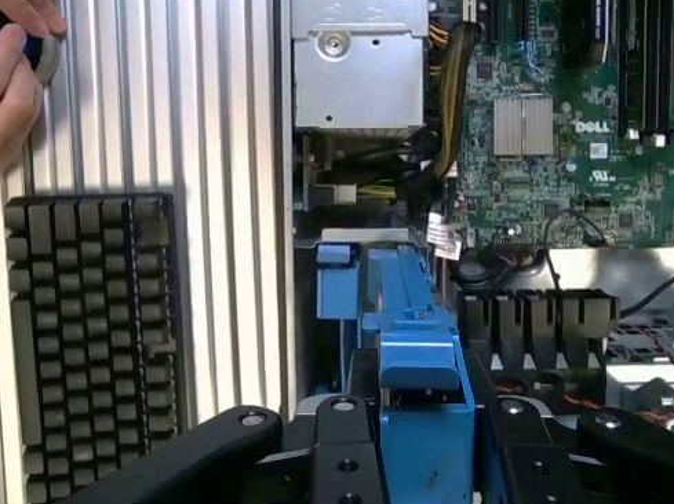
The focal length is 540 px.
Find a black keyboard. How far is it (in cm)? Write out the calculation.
Location: (91, 256)
Opposite edges: (17, 356), (177, 344)
Size in pixels = √((177 - 17)² + (356 - 344)²) = 160 px
Real size ≈ 12.0 cm
Distance = focal length × real size / size in pixels = 540 × 12.0 / 160 = 40.5 cm
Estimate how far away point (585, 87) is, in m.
0.412
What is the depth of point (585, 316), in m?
0.346
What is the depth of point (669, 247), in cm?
42.0
